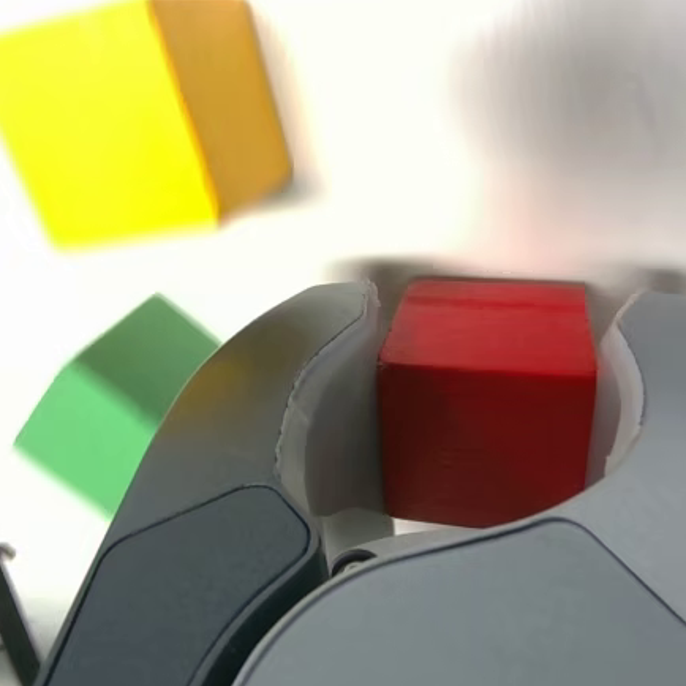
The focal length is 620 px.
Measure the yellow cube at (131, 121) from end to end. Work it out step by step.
True span ≈ 5.3 cm
Opposite edges: (11, 154), (268, 85)
Span in the image = √((268 − 11)² + (154 − 85)²) = 266 px
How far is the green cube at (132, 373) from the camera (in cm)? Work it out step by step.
True span ≈ 5.4 cm
Opposite edges: (60, 481), (175, 309)
Span in the image = √((175 − 60)² + (481 − 309)²) = 207 px
Depth = focal length × true span ÷ span in the image = 620 × 5.4 ÷ 207 = 16.2 cm
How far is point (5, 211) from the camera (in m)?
0.172
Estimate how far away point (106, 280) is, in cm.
17.6
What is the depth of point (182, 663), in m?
0.058
